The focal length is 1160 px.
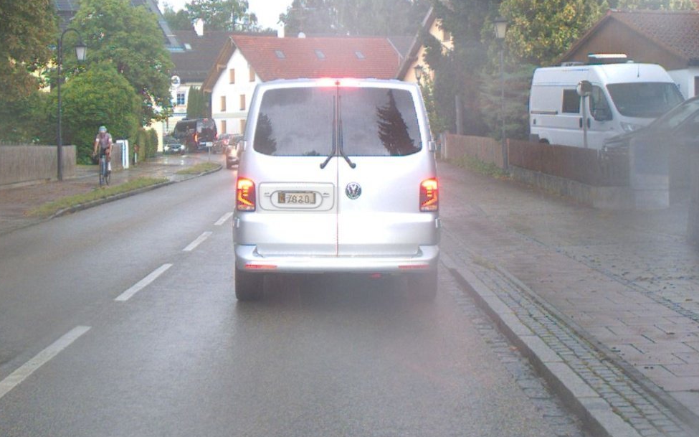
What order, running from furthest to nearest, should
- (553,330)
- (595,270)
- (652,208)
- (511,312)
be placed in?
(652,208), (595,270), (511,312), (553,330)

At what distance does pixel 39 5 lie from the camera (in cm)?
2682

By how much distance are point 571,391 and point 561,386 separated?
14 centimetres

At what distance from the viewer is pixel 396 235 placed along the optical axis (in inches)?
388

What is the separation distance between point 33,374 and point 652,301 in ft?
16.9

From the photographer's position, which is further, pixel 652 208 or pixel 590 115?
pixel 590 115

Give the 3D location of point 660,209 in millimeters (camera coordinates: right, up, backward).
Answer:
(5442, 167, -20431)

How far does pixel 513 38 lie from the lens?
112ft

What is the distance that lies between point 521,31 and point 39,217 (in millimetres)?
17586

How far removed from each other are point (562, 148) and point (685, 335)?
16807 millimetres

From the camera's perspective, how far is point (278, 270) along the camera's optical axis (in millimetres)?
9829

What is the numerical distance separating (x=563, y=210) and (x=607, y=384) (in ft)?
48.1

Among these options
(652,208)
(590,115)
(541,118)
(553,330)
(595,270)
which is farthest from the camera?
(541,118)

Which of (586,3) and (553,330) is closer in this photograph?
(553,330)

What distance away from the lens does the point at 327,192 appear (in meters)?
9.85

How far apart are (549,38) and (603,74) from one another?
7954 millimetres

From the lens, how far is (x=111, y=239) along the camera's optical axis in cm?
1699

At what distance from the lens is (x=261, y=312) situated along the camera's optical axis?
32.5 feet

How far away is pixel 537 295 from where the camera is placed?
33.6 ft

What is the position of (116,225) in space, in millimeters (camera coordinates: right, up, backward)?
(-3973, -115, -19710)

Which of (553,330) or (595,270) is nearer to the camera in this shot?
(553,330)

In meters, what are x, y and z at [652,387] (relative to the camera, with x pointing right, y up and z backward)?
(1.69, -0.89, -6.60)

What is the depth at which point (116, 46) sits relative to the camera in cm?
5794
